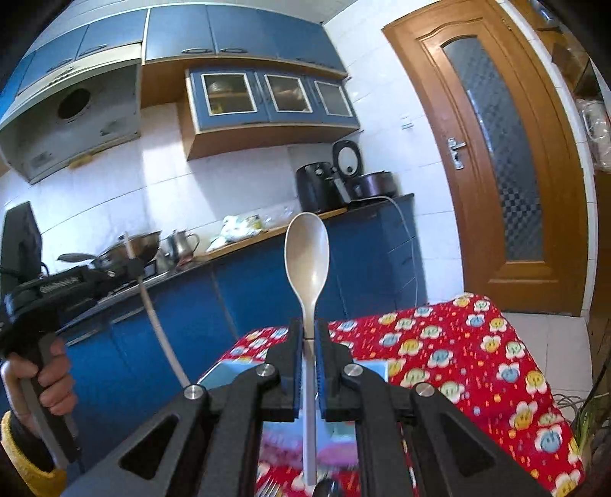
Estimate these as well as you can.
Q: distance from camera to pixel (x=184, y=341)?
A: It's roughly 62.1 centimeters from the lens.
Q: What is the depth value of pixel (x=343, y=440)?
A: 15.2 centimeters, roughly.
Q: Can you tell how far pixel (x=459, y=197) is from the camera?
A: That's 106.4 centimeters.
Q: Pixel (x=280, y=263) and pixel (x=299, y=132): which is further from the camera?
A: Pixel (x=299, y=132).
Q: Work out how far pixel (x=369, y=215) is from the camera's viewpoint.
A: Approximately 109.8 centimeters.
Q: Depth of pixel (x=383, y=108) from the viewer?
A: About 120.5 centimeters from the camera.
